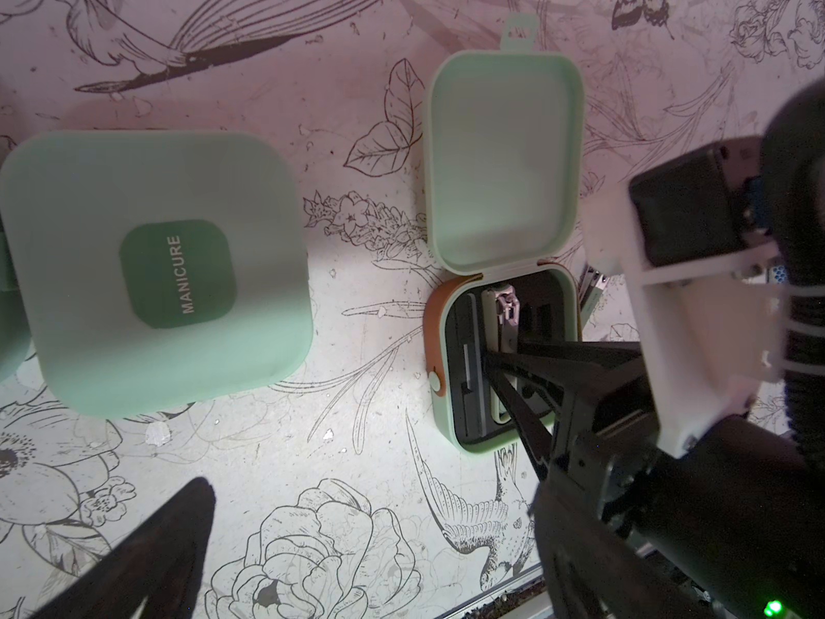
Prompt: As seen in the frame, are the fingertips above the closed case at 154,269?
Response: no

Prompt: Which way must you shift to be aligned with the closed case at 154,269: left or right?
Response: left

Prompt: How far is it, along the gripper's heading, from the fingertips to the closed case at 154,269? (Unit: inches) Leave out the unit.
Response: 2.8

